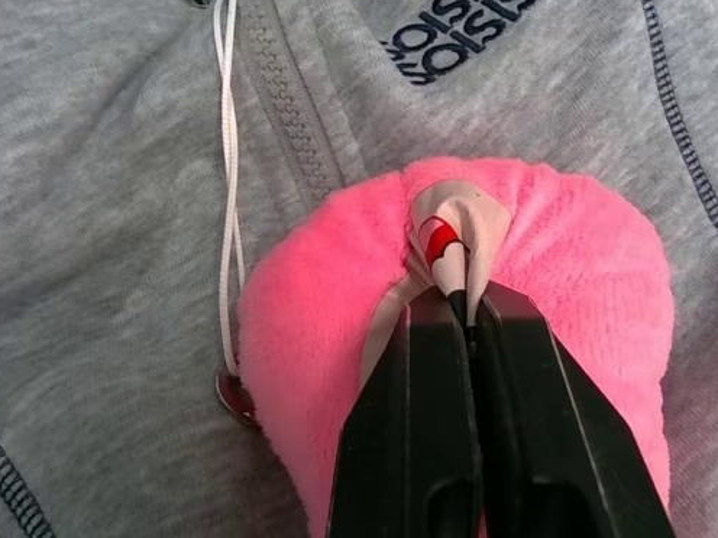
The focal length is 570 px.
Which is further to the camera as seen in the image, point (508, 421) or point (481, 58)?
point (481, 58)

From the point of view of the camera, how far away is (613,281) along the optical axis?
10.1cm

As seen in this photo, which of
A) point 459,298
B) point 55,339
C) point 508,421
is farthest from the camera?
point 55,339

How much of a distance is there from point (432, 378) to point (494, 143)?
3.21 inches

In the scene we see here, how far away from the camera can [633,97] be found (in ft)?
0.443

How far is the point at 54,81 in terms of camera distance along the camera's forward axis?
0.444 ft

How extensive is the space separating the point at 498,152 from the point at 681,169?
0.151ft

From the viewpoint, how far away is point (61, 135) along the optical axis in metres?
0.132

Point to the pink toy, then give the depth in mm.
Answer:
(516, 263), 99 mm

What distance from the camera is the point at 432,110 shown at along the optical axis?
0.132 meters

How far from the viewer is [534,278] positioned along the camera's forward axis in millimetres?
98

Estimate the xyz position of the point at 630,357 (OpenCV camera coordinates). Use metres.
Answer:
(0.047, 0.015, 0.096)

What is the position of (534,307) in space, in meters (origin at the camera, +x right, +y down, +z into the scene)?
(0.026, 0.006, 0.083)

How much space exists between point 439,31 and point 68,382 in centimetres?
11.8

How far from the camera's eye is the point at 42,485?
11.5cm

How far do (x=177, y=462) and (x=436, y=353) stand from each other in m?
0.071

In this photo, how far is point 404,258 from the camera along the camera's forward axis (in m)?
0.101

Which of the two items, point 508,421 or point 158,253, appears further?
point 158,253
